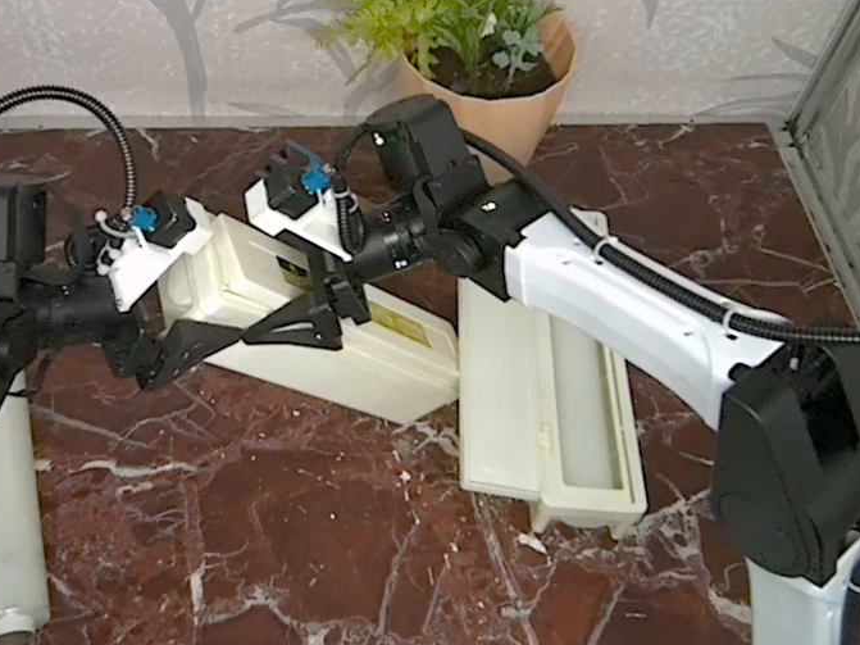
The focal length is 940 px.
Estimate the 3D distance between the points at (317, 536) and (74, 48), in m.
0.66
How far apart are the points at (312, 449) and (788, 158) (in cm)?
74.3
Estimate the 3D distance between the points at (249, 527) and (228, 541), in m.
0.02
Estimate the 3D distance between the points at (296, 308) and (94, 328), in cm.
15.2
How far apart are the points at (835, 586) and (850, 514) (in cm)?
5.8
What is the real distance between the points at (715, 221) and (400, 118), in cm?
61.7
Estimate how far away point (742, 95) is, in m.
1.25
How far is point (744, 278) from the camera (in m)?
1.08
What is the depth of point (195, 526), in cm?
89.7
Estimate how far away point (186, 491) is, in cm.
91.8
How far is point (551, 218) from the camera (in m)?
0.65
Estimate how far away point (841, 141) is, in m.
1.21
